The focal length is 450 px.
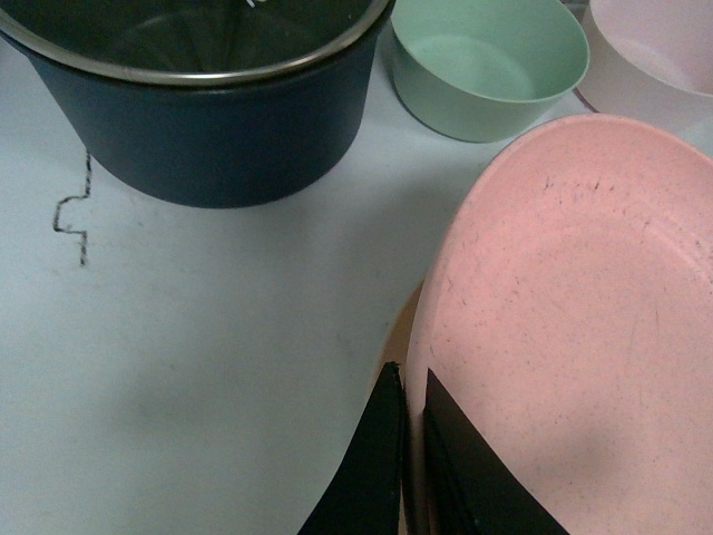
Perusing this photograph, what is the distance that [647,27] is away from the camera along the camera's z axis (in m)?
0.336

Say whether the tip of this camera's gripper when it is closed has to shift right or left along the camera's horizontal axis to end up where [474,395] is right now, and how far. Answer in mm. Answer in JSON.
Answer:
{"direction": "right", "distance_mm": 24}

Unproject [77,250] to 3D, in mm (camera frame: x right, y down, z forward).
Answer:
(-134, -11, 211)

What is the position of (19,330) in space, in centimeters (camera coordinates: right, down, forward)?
(-14.5, 2.4, 19.0)

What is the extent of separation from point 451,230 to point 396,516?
2.41 inches

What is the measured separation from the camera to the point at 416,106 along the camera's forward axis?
270 millimetres

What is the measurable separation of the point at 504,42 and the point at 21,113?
0.303 meters

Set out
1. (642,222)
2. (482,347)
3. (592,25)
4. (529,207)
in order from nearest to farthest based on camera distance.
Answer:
(482,347) → (529,207) → (642,222) → (592,25)

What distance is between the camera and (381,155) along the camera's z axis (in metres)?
0.265

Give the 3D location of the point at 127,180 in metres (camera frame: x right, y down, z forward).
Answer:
(-0.115, -0.047, 0.222)

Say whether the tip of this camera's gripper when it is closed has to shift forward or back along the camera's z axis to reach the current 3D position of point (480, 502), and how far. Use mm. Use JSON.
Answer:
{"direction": "back", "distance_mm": 39}

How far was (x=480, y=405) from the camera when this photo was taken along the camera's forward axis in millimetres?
126

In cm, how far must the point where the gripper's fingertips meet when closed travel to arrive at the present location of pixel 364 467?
3.5

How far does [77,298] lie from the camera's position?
20.0cm

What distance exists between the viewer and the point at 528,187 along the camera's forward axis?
0.151m

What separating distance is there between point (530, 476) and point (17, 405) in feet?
0.632

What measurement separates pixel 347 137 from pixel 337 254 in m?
0.064

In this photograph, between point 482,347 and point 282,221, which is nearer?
point 482,347

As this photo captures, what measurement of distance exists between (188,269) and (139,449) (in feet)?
0.270

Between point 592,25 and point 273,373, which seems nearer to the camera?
point 273,373

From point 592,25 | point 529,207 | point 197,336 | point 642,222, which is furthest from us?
point 592,25

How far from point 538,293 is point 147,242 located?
18.0 cm

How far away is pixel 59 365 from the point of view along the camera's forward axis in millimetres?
185

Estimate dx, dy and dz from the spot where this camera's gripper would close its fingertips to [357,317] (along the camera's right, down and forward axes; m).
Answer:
(-0.008, -0.001, 0.113)

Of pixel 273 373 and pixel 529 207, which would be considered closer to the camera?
pixel 529 207

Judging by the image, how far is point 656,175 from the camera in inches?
6.63

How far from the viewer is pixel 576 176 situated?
0.523 ft
